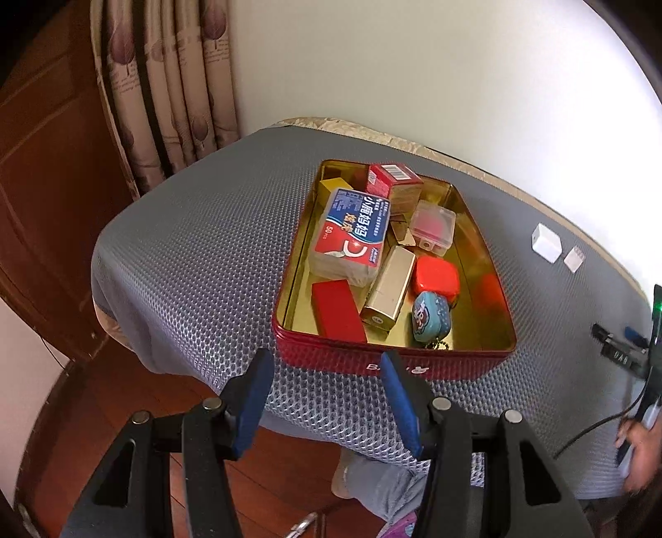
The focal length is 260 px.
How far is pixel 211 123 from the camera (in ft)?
2.167

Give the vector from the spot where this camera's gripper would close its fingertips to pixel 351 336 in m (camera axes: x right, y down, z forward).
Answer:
(0.018, 0.003, 0.054)

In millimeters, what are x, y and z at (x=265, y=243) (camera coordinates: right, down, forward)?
(-69, -45, 274)

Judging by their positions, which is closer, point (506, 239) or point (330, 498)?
point (506, 239)

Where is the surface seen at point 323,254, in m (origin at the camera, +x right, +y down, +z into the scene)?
(-0.004, -0.025, 0.209)

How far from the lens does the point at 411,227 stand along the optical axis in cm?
26.3

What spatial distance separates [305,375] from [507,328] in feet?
0.547

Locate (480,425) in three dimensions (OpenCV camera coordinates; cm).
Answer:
(5.2, 4.8, 6.5)

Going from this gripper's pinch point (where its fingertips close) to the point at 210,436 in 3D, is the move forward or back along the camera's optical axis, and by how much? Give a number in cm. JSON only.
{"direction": "back", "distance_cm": 7.2}

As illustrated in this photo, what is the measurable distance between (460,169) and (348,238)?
423 mm

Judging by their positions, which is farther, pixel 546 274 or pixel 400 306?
pixel 546 274

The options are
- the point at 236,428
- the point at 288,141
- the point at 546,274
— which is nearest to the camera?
the point at 236,428

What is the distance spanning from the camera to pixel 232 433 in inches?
2.56

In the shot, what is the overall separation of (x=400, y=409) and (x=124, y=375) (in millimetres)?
1104

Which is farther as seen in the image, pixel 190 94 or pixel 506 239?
pixel 190 94

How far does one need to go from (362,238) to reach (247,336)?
0.130 meters

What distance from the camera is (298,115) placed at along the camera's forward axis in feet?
2.092

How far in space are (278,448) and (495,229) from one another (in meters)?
0.766

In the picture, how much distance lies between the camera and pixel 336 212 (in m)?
0.229

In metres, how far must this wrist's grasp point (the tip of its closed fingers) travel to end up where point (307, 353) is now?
0.039

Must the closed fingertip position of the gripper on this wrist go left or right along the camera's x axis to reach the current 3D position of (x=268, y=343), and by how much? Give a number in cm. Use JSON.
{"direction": "left", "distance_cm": 4.9}

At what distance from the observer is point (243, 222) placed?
298 mm

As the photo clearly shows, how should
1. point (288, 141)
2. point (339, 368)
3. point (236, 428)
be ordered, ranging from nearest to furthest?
point (236, 428) → point (339, 368) → point (288, 141)

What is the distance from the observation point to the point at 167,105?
0.483 m

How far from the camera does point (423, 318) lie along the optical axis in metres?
0.191

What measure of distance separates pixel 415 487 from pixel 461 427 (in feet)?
0.735

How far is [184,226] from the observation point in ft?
0.957
